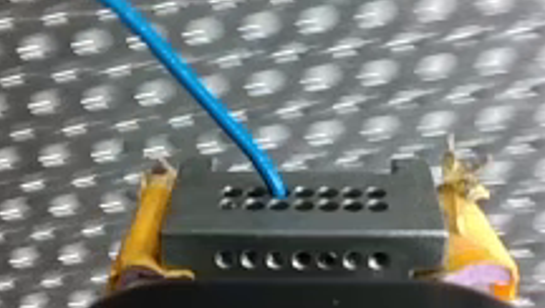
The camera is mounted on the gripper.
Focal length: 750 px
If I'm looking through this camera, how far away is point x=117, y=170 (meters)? Seen from the camera, point x=117, y=170 lies at a depth of 0.285 meters.
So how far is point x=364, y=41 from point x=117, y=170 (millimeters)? The distance of point x=364, y=41 from point x=117, y=170 is about 104 millimeters.
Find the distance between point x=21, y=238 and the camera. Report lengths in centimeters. Measured from the camera, point x=21, y=238 is 29.9 centimeters away.
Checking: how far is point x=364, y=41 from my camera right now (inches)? Looking through the camera, point x=364, y=41 is about 10.2 inches away.
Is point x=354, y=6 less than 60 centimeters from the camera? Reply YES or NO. YES
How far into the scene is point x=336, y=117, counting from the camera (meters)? In this image, the depth of point x=336, y=117 is roughly 0.268 meters.
